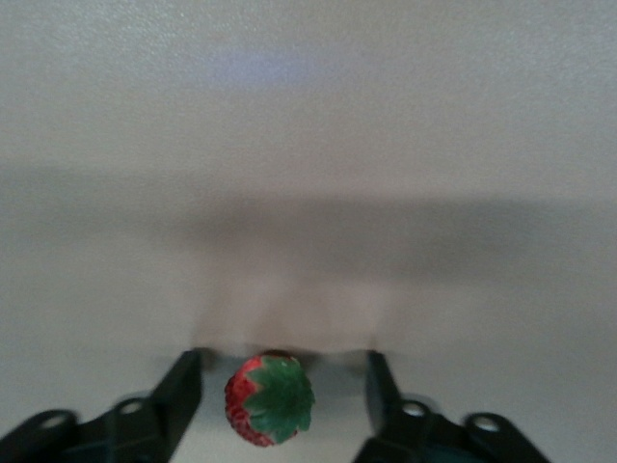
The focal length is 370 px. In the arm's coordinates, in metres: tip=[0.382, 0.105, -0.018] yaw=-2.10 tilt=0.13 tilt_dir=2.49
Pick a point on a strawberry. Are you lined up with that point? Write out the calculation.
Strawberry: pixel (271, 397)
Spot straight below the gripper: (286, 368)
Gap right in the picture ≈ -0.003 m
Gap up in the picture ≈ 0.010 m, ignoring height (the point only appears below the landing spot because of the viewpoint)
Picture right, in the arm's axes = (cos(yaw), sin(yaw)) = (cos(-2.10), sin(-2.10)) = (-0.505, -0.863)
Picture up, in the arm's axes = (-sin(yaw), cos(yaw)) = (0.863, -0.505)
Move = gap right × picture right + gap up × picture up = -0.003 × (-0.505, -0.863) + 0.010 × (0.863, -0.505) = (0.010, -0.002) m
New position = tip + move = (0.382, 0.105) + (0.010, -0.002) = (0.392, 0.103) m
Distance to move = √(0.010² + (-0.002)²) = 0.010 m
Lined up (within 0.02 m)? 0.010 < 0.02, so yes
